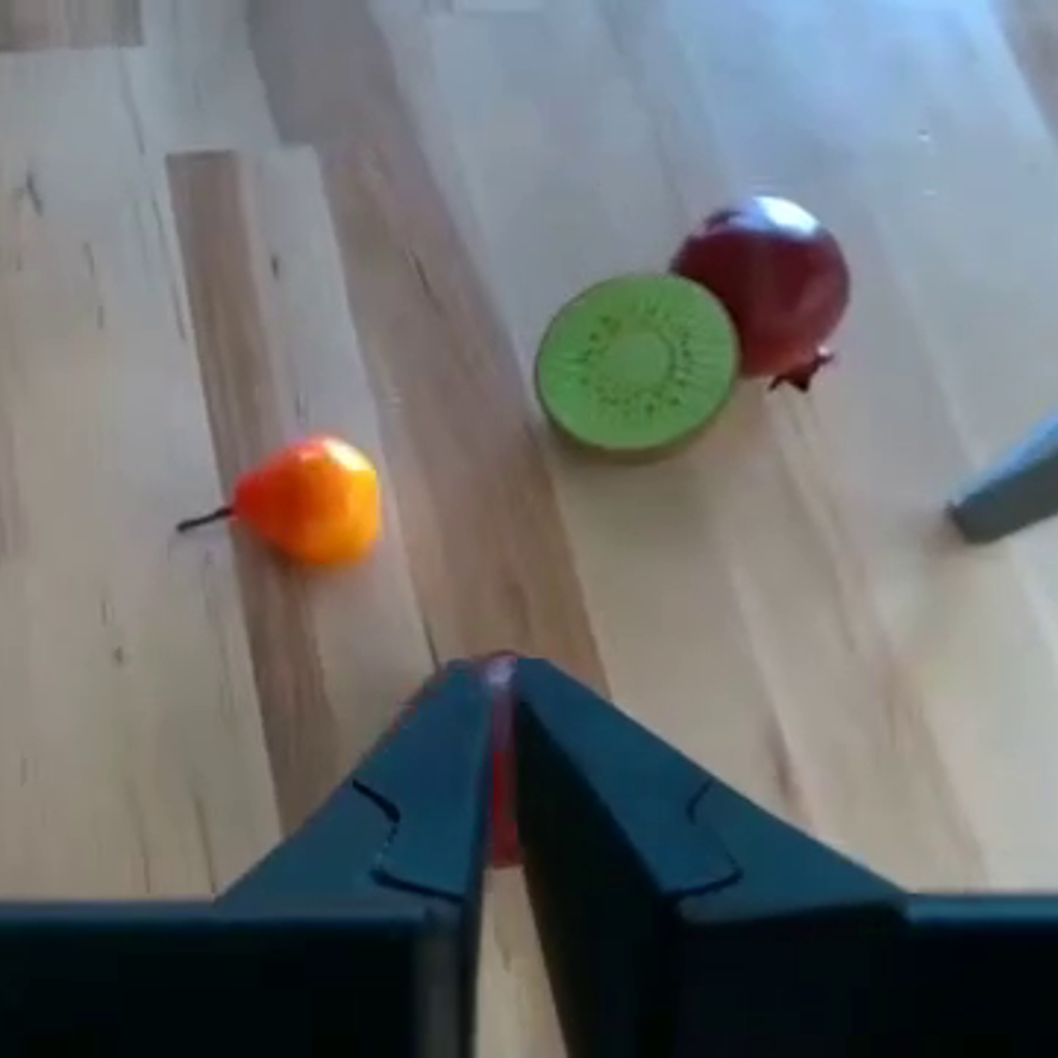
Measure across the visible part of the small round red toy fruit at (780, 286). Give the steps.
True size: about 3.4 cm
Opposite edges: (734, 319), (838, 247)
Size in pixels = sqrt((838 - 734)^2 + (319 - 247)^2) = 126 px
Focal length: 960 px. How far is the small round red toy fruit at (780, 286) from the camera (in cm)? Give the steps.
Depth = focal length * true size / size in pixels = 960 * 3.4 / 126 = 25.9 cm
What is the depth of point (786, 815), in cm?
24.4
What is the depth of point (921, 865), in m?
0.25
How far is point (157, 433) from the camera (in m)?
0.25
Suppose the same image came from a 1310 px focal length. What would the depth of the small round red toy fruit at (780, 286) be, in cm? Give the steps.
Depth = focal length * true size / size in pixels = 1310 * 3.4 / 126 = 35.3 cm
